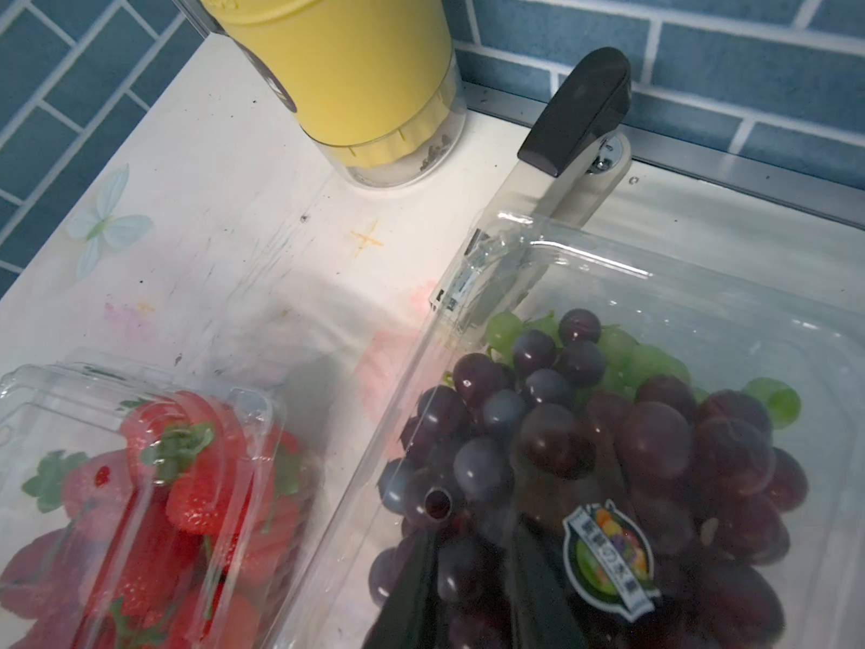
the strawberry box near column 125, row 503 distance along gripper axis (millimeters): 49
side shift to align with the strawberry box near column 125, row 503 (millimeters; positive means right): -150
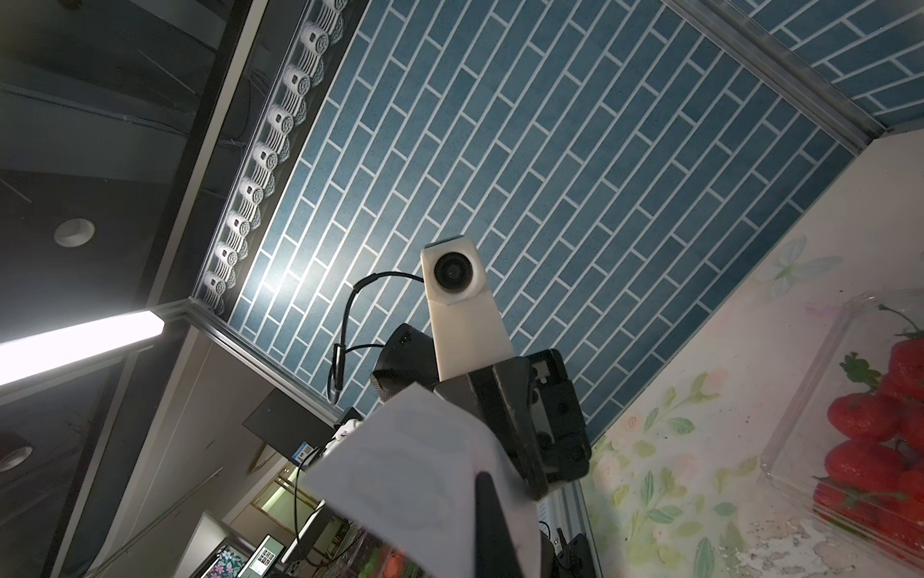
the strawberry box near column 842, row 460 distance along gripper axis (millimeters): 116
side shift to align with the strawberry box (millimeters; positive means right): 296
